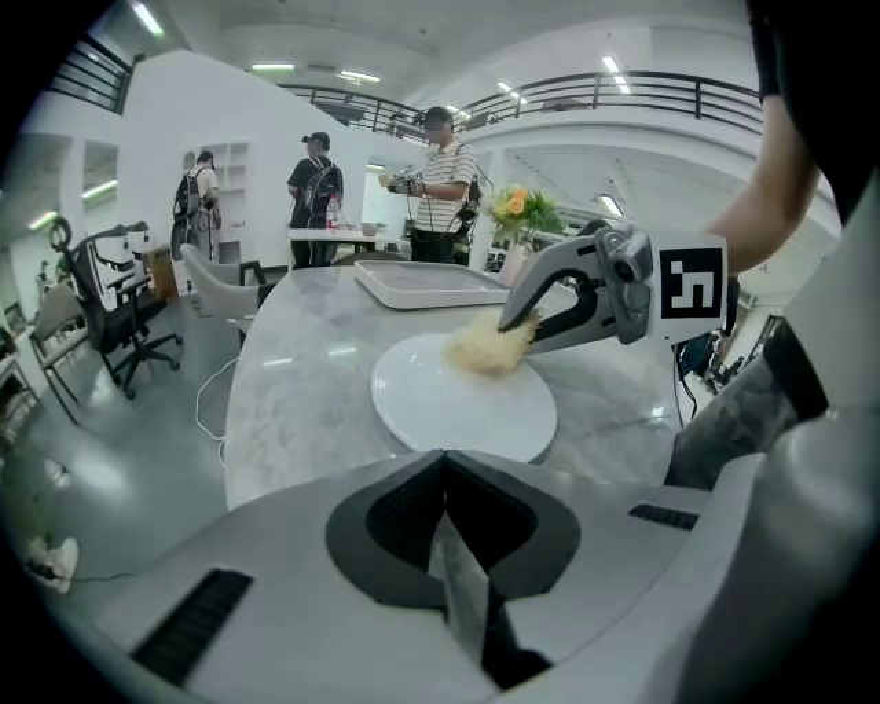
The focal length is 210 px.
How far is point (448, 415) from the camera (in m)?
0.140
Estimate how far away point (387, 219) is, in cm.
401.5
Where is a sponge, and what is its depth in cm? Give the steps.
Location: (484, 348)
Edges: (447, 341), (531, 344)
Apparent size = √((531 - 447)² + (344 - 341)²) = 84 px
Physical size ≈ 7.7 cm
Depth = focal length × physical size / apparent size = 210 × 7.7 / 84 = 19.2 cm
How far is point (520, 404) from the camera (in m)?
0.160
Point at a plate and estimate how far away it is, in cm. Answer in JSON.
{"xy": [448, 407], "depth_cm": 14.7}
